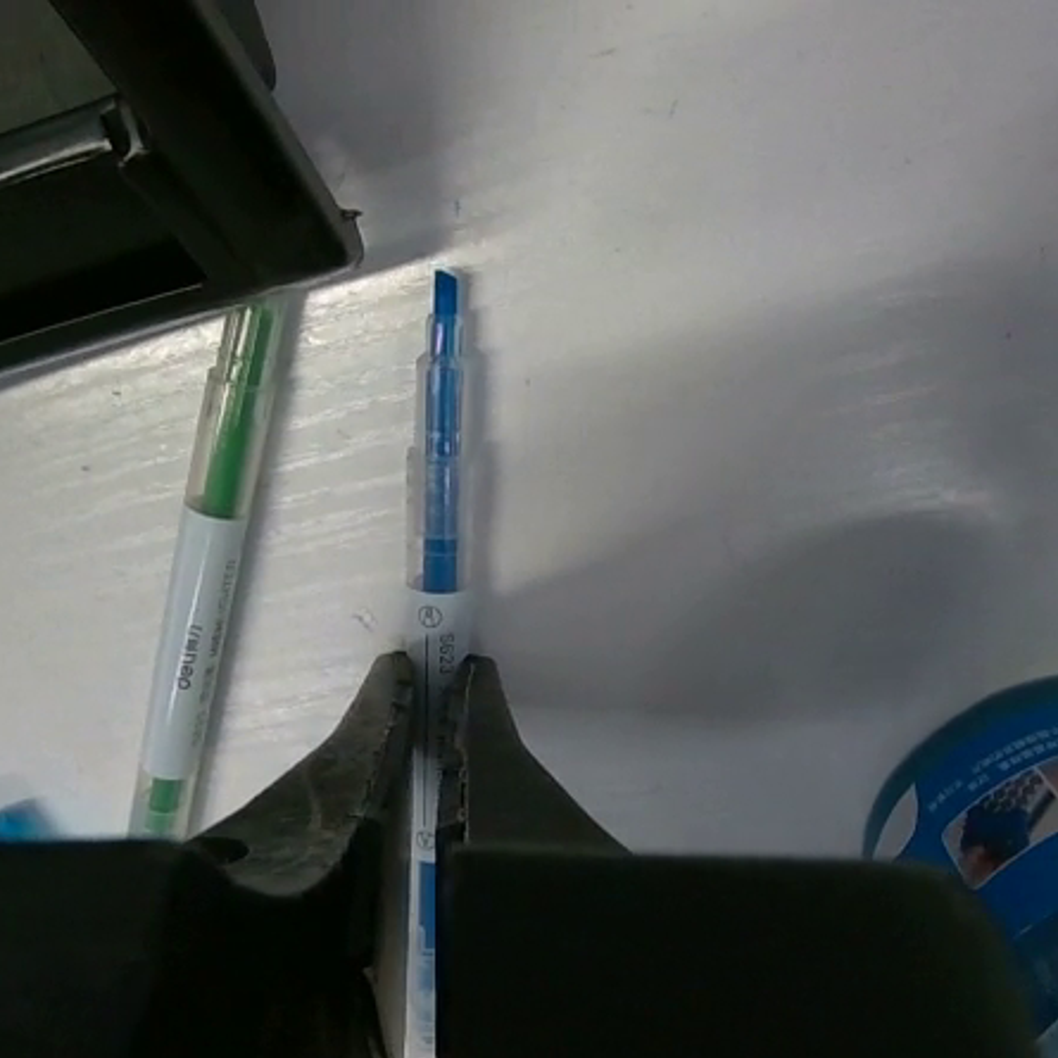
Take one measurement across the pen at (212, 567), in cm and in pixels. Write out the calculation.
Actual size ≈ 1.0 cm
Edge pixels: (173, 560), (238, 573)
Size in the image = √((238 − 173)² + (573 − 560)²) = 66 px
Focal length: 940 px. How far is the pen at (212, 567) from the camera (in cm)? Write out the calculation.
Distance from the camera = focal length × actual size ÷ size in the image = 940 × 1.0 ÷ 66 = 14.2 cm
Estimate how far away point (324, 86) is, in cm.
12.3
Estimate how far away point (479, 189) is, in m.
0.125
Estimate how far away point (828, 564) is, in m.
0.137
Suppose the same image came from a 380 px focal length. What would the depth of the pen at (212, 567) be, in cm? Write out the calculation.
Distance from the camera = focal length × actual size ÷ size in the image = 380 × 1.0 ÷ 66 = 5.8 cm
